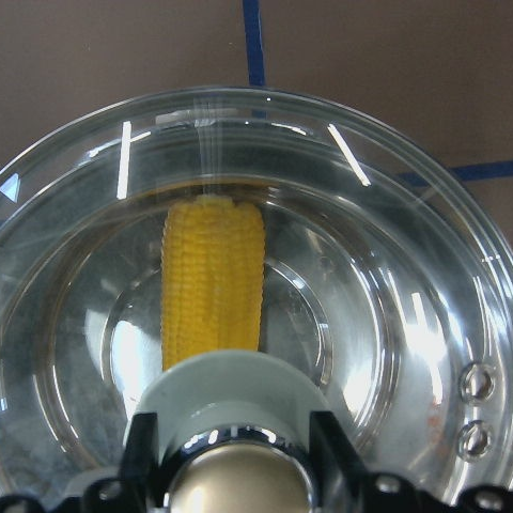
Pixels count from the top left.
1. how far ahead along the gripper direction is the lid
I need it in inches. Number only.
3.6
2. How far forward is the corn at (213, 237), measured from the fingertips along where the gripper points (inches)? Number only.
2.9
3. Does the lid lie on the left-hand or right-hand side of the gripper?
right
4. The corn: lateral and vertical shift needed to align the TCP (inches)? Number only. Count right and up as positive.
(-0.2, +2.4)
